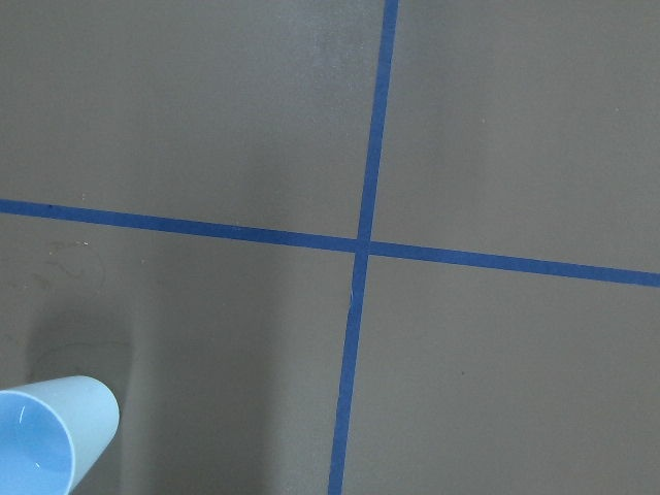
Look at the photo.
[request] please estimate depth for the point at x=340, y=342
Reply in plain English.
[reply] Roughly 35.0 centimetres from the viewpoint.
[request] please estimate depth for the point at x=80, y=363
Reply in plain English.
[reply] Somewhere near 34.6 centimetres.
[request] Distance between the point at x=116, y=396 and the point at x=80, y=363 please
Reply in plain English.
[reply] Around 3.5 centimetres.
[request] Along the viewing direction, how far away is the point at x=611, y=242? Reply in plain English.
[reply] Depth: 35.5 centimetres.
